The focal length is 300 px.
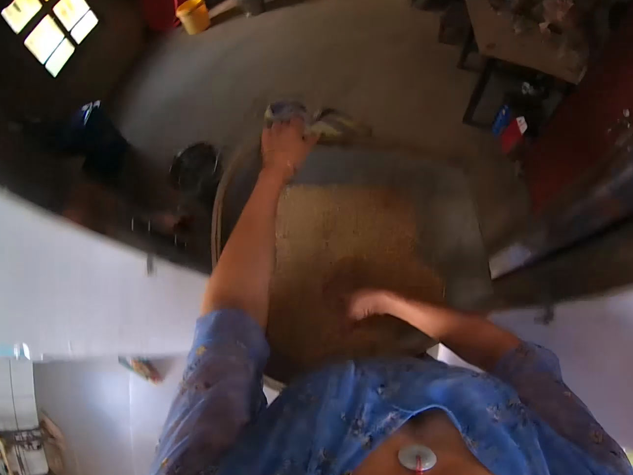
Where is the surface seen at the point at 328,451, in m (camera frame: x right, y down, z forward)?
(0.003, 0.147, 0.171)

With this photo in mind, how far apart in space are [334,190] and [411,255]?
0.740 ft

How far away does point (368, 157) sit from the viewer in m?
0.693

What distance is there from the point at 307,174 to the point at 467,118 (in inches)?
57.37

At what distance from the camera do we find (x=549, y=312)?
41.7 centimetres

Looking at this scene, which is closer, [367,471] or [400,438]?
[367,471]

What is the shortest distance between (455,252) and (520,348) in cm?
29.6

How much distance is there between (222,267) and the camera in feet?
1.175

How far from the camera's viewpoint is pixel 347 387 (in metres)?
0.240

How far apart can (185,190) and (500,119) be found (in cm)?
188.6

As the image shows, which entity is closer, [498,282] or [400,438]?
[400,438]

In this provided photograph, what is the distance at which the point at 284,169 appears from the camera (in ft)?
1.458

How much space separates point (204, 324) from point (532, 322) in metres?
0.552

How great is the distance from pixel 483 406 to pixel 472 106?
6.223 ft

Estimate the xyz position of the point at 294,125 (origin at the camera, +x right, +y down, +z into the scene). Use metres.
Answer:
(-0.042, -0.189, 0.491)

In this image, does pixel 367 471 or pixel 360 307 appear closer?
pixel 367 471

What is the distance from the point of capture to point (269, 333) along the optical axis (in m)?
0.558

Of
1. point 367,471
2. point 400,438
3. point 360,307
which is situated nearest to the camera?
point 367,471

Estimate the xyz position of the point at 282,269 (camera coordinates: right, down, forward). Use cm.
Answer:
(-7.2, 6.6, 63.9)

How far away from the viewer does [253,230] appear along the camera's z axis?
1.269ft

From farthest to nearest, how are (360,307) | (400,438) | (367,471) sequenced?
(360,307) > (400,438) > (367,471)

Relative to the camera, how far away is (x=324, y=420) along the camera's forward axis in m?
0.202

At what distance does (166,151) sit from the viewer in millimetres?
1601
